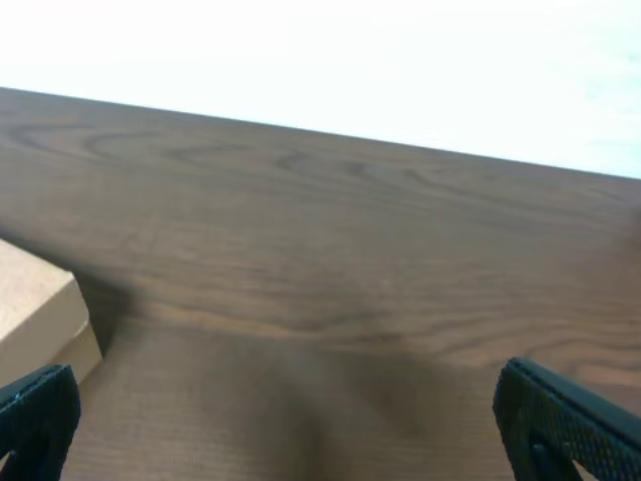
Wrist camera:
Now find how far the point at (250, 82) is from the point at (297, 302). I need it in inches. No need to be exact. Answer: 13 in.
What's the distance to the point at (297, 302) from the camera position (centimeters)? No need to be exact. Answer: 39 cm.
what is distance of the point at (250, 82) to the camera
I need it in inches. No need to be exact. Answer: 22 in.
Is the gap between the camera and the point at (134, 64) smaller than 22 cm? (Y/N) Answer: N.
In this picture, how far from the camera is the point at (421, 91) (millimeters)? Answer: 574 mm.
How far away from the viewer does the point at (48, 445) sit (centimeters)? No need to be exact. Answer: 8 cm.
